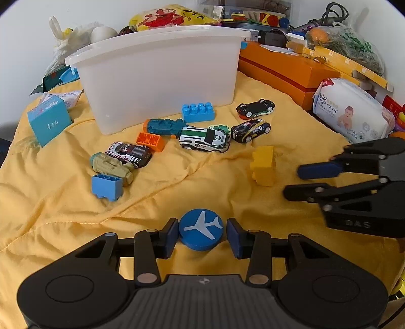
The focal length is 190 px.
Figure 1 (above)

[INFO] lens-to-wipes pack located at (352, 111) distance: 0.235 metres
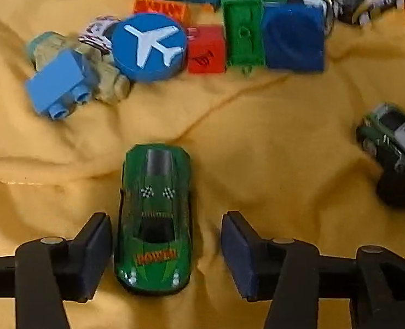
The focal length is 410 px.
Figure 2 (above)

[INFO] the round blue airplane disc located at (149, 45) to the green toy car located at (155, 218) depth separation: 0.049 metres
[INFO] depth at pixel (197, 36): 0.201 metres
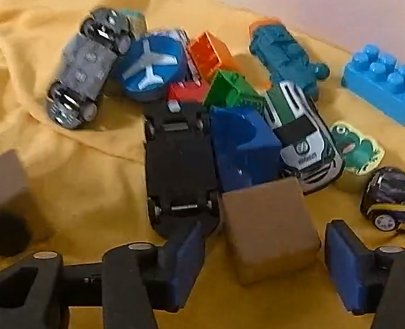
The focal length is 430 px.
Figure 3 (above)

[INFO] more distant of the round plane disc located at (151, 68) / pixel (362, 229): The round plane disc located at (151, 68)
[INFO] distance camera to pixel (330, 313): 0.149 metres
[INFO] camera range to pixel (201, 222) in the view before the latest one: 0.160 metres
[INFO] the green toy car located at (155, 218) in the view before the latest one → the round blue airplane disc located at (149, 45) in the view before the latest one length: 0.092 metres
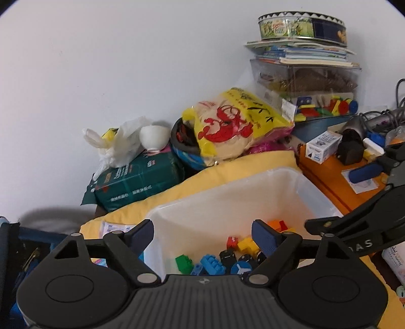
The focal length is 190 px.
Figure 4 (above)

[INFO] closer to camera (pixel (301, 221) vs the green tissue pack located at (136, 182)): Pixel (301, 221)
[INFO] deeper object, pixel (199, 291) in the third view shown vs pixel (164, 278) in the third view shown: Pixel (199, 291) in the third view shown
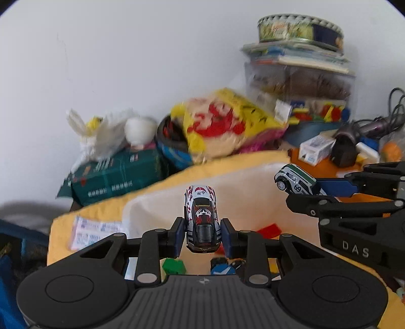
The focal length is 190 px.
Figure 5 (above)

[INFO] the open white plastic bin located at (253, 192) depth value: 0.295 metres
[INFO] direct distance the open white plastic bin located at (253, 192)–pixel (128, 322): 0.276 metres
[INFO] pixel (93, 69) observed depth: 0.426 metres
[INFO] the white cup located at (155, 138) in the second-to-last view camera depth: 0.520 metres
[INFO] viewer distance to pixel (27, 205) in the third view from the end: 0.158 metres
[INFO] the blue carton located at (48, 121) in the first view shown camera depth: 0.241 metres
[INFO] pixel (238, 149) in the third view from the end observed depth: 0.172 metres
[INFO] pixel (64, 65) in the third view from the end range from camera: 0.213 metres
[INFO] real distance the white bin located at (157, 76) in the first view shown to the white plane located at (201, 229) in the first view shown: 0.205 metres
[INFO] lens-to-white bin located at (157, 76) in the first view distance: 0.224 metres
